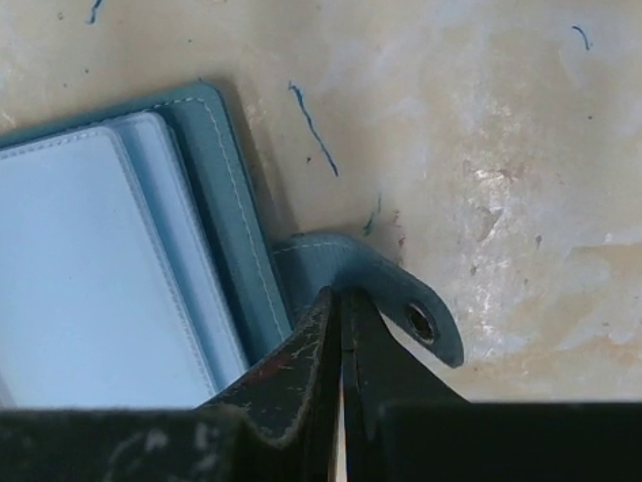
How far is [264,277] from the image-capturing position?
0.15 meters

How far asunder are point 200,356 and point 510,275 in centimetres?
8.3

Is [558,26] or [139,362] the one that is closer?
[558,26]

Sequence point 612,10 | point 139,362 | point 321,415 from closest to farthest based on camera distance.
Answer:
point 321,415
point 612,10
point 139,362

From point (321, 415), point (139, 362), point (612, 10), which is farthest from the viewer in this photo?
point (139, 362)

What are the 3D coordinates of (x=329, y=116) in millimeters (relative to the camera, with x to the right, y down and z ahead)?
(2, -30, 140)

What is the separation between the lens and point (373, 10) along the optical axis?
0.433ft

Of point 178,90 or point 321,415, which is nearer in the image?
point 321,415

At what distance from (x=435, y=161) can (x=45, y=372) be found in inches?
4.49

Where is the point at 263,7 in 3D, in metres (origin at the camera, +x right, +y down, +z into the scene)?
(-0.013, -0.053, 0.133)

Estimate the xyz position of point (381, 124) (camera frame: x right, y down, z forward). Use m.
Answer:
(0.015, -0.028, 0.140)

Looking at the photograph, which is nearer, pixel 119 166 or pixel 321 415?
pixel 321 415

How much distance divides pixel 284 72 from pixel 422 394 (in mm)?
85

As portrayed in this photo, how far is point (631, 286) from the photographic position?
149 mm

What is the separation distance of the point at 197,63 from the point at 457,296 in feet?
0.28

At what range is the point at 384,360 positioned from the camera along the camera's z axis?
0.10 meters

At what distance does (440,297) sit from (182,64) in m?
0.09

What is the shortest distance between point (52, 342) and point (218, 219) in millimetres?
54

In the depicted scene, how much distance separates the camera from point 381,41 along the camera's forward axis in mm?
134

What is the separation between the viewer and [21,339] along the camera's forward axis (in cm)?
15.6

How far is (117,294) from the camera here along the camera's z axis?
152 mm

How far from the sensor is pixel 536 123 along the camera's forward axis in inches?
5.42

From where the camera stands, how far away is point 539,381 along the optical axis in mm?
159
